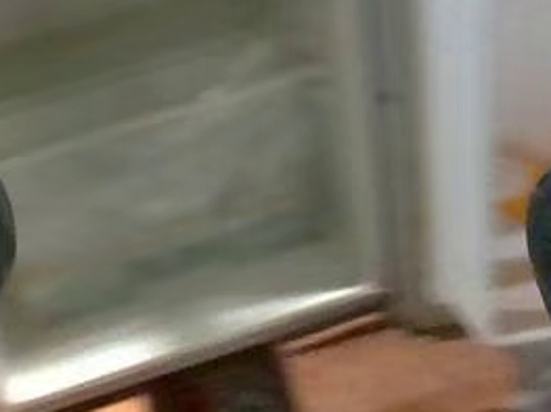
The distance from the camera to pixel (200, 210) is 81.7 cm.
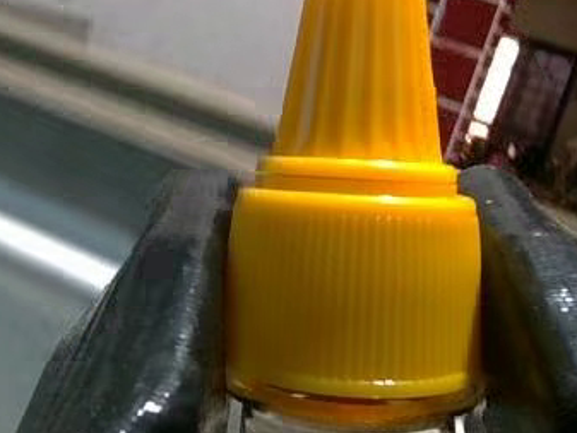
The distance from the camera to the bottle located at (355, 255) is 6.9 cm.
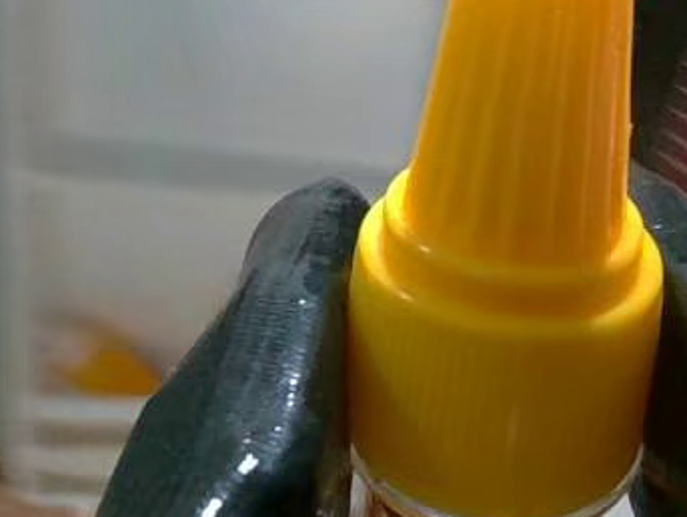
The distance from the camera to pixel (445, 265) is 6.6 cm.
